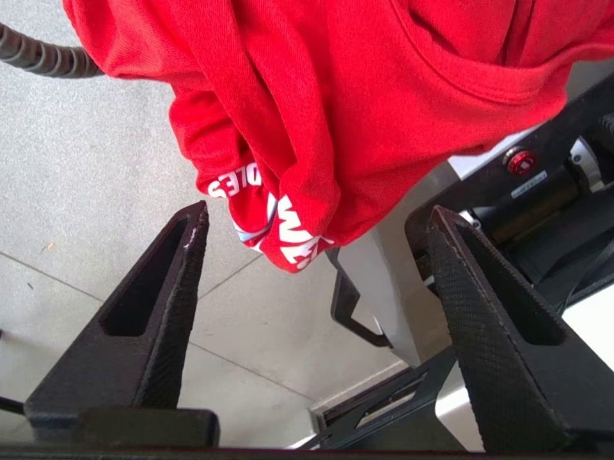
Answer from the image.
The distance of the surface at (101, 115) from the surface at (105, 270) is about 11.7 in.
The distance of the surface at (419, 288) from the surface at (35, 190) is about 22.0 in.
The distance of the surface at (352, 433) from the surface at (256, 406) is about 34.5 in.
